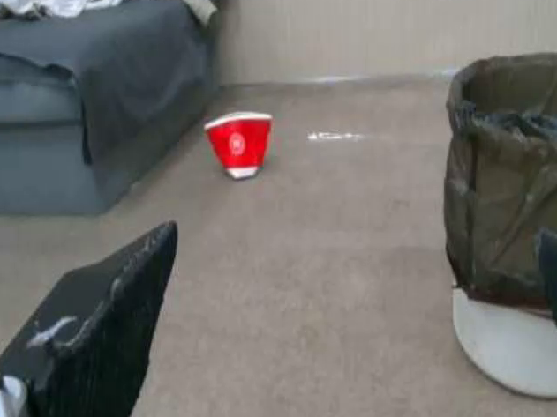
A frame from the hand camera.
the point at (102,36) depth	892 millimetres
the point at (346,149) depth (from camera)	1060 millimetres
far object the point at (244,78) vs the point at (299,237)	the point at (244,78)
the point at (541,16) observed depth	1322 millimetres
